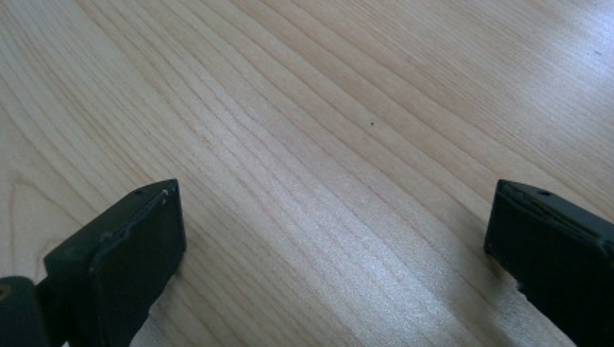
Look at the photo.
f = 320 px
Find the distance between the surface at (93, 207) and the camera. Reply in plain English.
Relative to the camera, the surface at (93, 207) sits at a depth of 104mm.

How far away from the viewer does the surface at (385, 181) sit? Reply in plain English.
In this image, the depth of the surface at (385, 181) is roughly 108mm.

What is the depth value of the surface at (439, 26)? Reply in plain English.
Looking through the camera, the surface at (439, 26) is about 142mm away.

distance camera the surface at (160, 292)
Reply in plain English.
From where the picture was taken, the surface at (160, 292) is about 73mm away.

Camera distance of the surface at (316, 38)? Reply in plain English.
The scene depth at the surface at (316, 38) is 139mm.

Do you think the surface at (270, 314) or the surface at (468, 162) is closer to the camera? Reply in plain English.
Comparing the surface at (270, 314) and the surface at (468, 162), the smaller distance from the camera belongs to the surface at (270, 314).

How far do you reckon the surface at (270, 314) is from the surface at (160, 292)? Reply in plain English.
A straight line from the surface at (270, 314) to the surface at (160, 292) would be 31mm long.

